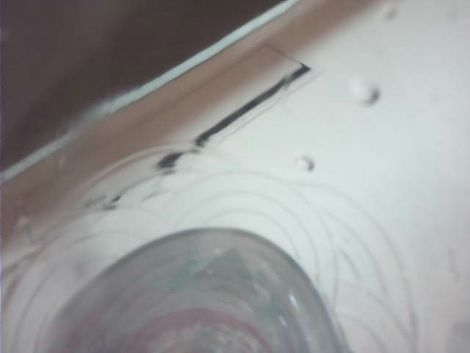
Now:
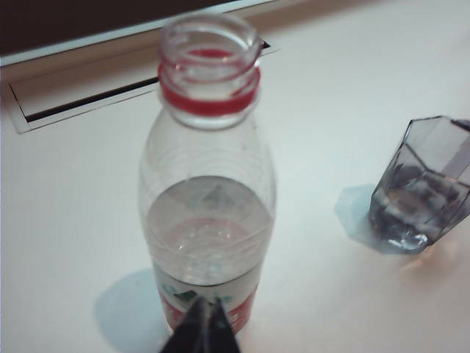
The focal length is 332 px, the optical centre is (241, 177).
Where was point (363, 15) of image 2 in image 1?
out of view
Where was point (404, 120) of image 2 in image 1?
out of view
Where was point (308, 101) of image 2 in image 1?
[372, 151]
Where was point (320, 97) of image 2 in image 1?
[390, 138]
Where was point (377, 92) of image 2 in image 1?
out of view
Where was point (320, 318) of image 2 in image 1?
out of view
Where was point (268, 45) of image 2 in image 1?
[307, 69]
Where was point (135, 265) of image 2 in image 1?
out of view
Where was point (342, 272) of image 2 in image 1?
out of view
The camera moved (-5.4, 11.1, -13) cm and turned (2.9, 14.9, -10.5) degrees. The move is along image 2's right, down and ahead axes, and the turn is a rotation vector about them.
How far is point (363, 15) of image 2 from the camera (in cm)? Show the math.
Same point in image 1: out of view, so can't triangulate
Estimated depth: about 65.6 cm
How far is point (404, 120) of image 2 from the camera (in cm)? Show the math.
Same point in image 1: out of view, so can't triangulate
Estimated depth: about 44.3 cm
